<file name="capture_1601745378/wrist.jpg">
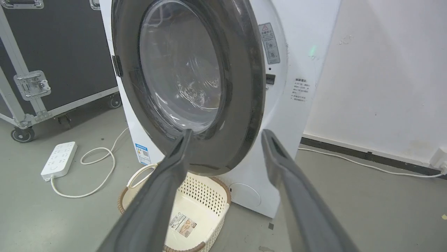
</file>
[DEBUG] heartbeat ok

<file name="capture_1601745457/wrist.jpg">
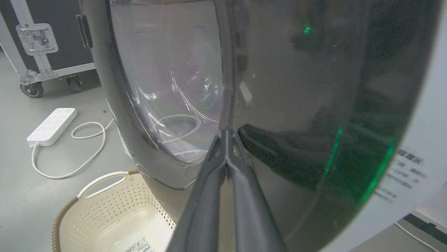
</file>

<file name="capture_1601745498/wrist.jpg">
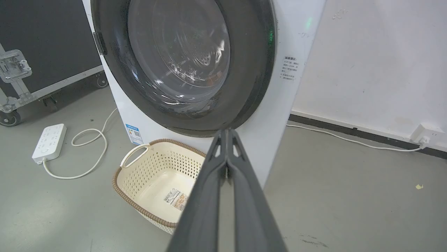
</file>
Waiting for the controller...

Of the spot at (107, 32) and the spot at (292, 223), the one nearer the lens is the spot at (107, 32).
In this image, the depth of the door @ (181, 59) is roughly 0.474 m.
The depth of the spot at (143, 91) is 0.512 m.
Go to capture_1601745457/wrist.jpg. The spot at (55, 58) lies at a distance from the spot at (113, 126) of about 0.443 m.
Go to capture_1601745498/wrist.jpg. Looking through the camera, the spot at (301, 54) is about 0.324 m away.
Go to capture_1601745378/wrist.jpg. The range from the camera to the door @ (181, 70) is 0.483 m.
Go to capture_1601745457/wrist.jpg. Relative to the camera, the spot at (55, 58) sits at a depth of 0.787 m.
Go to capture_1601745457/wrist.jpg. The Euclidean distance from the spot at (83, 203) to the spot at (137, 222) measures 0.164 m.
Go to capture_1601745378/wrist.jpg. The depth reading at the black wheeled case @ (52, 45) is 0.820 m.
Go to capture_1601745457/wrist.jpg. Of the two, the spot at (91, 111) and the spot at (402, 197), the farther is the spot at (91, 111).
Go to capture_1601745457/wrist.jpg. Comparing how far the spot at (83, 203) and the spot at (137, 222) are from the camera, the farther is the spot at (137, 222).
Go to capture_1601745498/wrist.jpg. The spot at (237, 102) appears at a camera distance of 0.390 m.
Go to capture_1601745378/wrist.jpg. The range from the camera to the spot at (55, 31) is 0.814 m.
